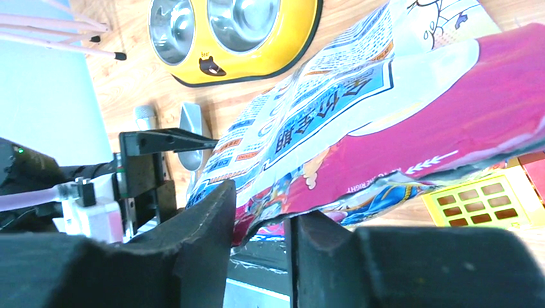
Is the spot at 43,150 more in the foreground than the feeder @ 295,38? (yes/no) No.
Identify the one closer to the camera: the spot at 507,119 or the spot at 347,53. spot at 507,119
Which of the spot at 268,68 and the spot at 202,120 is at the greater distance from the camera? spot at 202,120
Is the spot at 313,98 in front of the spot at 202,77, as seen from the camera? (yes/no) Yes.
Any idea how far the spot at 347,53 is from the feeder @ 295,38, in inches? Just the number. 7.1
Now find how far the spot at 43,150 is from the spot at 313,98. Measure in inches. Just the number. 34.5
